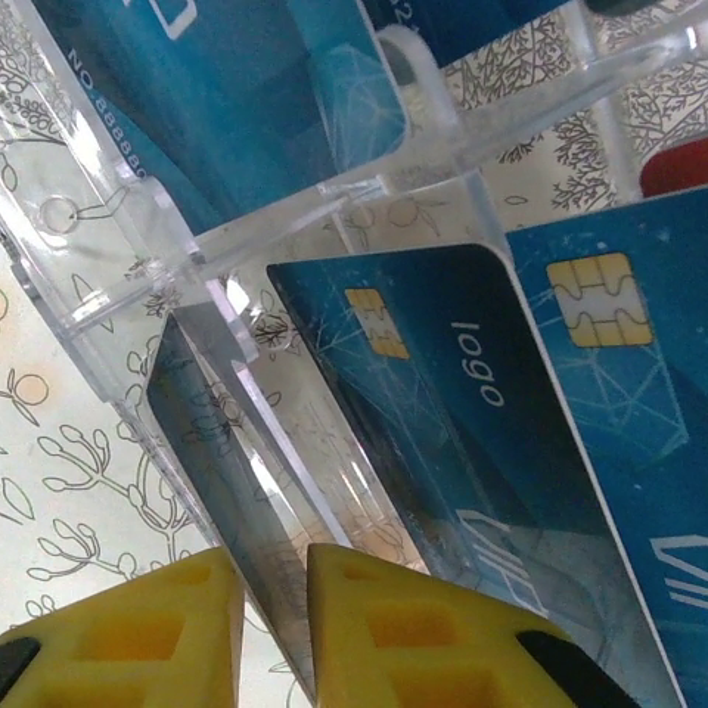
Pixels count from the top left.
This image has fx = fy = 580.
vertical error from the gripper's centerline to the blue credit card located at [630, 286], wrist view: up by 0.05 m
the blue credit card located at [630, 286] left/right from fingers: right by 0.04 m
